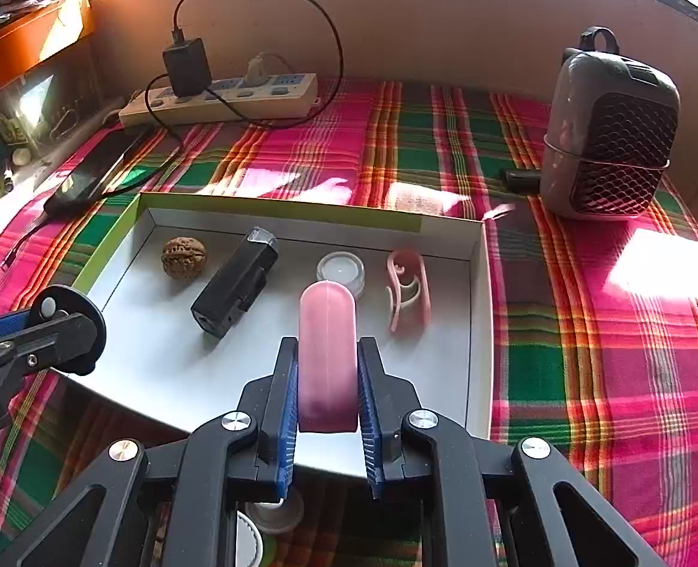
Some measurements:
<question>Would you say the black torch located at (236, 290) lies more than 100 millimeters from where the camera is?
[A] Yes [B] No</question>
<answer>[A]</answer>
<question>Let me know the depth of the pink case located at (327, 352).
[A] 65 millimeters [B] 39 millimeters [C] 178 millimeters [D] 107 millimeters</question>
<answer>[D]</answer>
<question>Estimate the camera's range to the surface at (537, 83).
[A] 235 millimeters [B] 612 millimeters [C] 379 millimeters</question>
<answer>[C]</answer>
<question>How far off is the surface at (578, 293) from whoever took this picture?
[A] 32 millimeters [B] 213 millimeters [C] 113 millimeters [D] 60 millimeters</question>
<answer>[B]</answer>
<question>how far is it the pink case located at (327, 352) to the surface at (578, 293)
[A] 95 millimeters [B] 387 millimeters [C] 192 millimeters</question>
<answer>[C]</answer>
